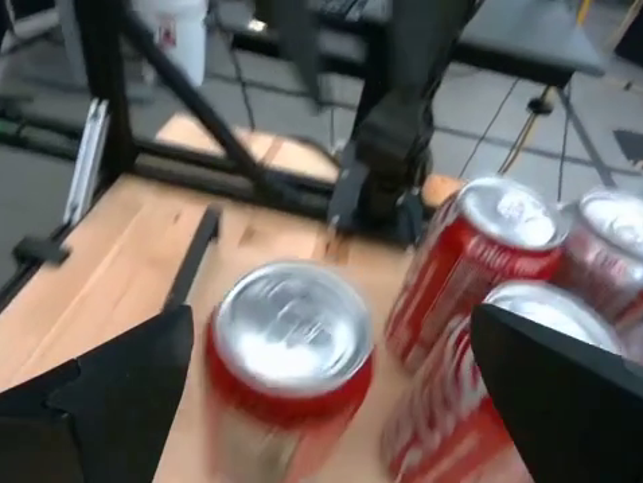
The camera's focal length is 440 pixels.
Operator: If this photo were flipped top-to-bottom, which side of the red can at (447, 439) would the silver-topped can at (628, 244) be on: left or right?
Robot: Right.
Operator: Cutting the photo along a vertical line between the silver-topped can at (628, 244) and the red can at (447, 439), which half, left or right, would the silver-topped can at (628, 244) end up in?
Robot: Right.
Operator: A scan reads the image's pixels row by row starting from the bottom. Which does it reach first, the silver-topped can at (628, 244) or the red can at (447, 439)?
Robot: The red can.
